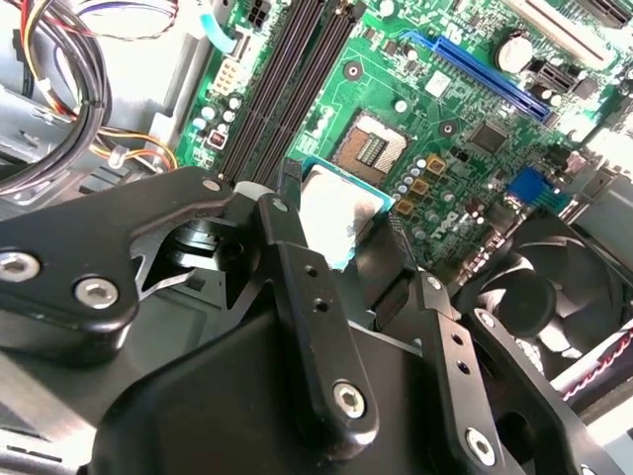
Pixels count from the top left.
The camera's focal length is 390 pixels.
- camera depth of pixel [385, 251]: 14.0 centimetres
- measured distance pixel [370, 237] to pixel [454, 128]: 14.8 centimetres
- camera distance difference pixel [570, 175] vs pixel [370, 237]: 10.1 centimetres
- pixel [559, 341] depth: 19.7 centimetres
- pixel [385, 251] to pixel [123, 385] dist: 9.8 centimetres
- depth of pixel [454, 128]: 26.0 centimetres
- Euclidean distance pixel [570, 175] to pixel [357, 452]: 26.1 centimetres
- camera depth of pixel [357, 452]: 6.1 centimetres
